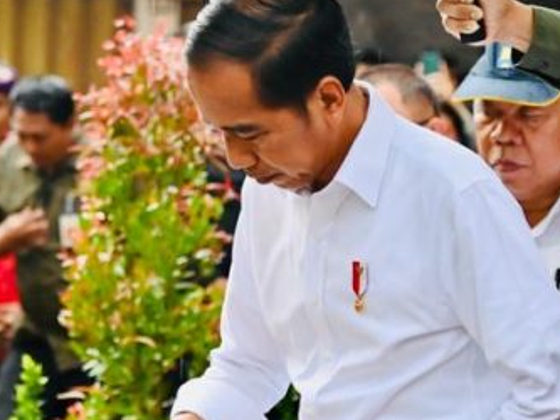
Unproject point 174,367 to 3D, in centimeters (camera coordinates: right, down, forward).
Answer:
(-33, 49, 771)

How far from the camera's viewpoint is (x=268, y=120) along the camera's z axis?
431 centimetres

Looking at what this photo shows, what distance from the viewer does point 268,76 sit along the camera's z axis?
428cm

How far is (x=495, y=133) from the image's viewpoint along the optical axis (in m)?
6.18

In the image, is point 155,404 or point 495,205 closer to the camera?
point 495,205

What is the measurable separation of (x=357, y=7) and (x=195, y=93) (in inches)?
268

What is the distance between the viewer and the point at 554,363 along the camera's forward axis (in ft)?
14.3

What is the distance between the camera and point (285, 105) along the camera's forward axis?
14.2 feet

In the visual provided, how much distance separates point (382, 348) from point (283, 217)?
359 millimetres

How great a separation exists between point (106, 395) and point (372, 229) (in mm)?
3333

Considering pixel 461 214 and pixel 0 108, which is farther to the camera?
pixel 0 108

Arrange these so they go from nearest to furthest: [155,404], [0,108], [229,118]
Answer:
1. [229,118]
2. [155,404]
3. [0,108]

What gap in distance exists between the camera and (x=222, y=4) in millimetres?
4332

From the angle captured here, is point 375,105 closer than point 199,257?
Yes

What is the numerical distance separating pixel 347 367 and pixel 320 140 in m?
0.42

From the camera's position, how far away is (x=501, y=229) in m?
4.39

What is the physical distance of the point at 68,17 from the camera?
22.5 metres

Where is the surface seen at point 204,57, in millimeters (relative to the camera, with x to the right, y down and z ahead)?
(-130, -262, 4314)

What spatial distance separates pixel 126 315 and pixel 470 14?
3503 mm

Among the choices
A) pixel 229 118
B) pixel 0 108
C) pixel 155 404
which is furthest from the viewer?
pixel 0 108

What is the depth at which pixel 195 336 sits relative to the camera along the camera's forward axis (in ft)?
25.1

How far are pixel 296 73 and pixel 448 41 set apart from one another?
669cm

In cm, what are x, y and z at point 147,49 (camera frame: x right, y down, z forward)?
(-42, -51, 799)
